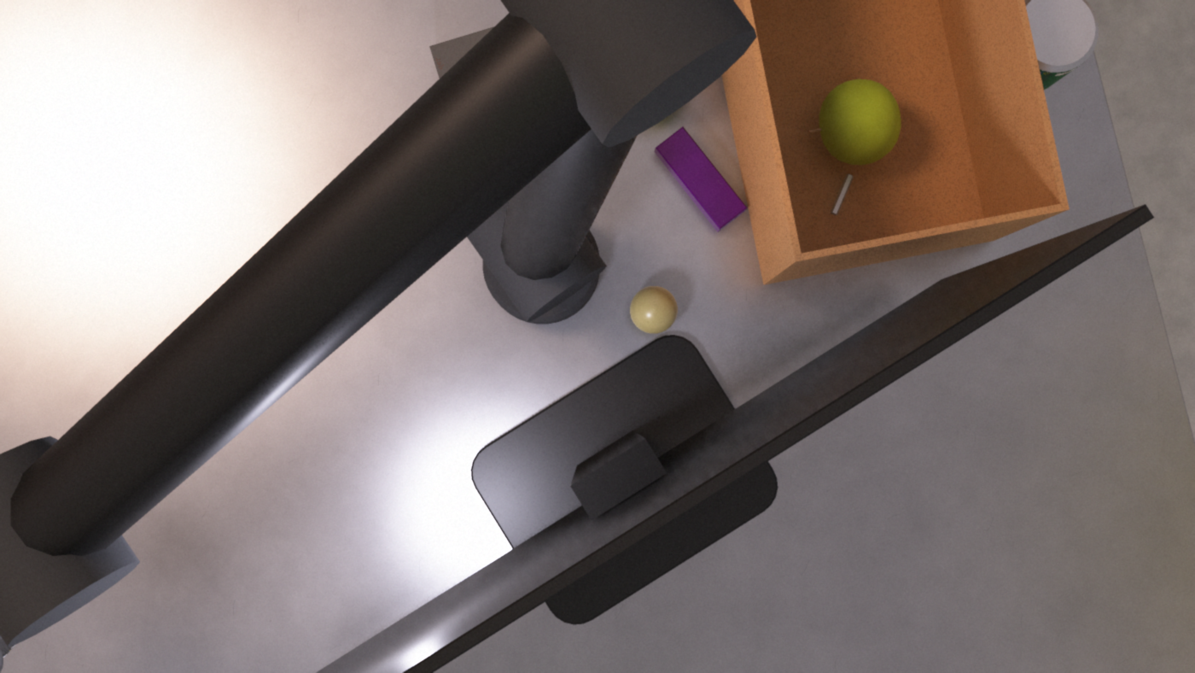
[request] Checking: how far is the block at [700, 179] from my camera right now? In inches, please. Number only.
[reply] 41.1
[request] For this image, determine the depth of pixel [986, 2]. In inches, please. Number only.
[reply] 37.8
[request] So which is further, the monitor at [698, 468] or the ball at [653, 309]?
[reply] ball
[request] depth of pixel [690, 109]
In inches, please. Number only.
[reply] 42.0
